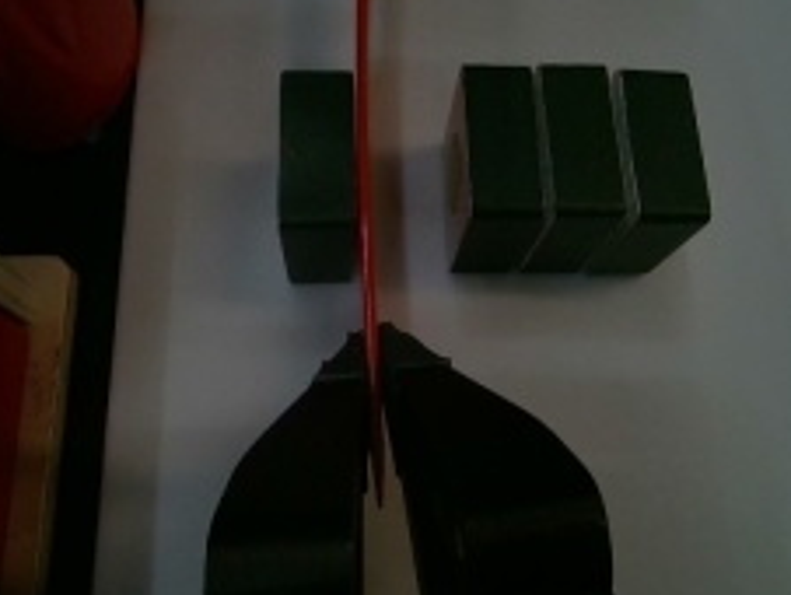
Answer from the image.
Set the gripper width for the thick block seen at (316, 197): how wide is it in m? roughly 0.018 m
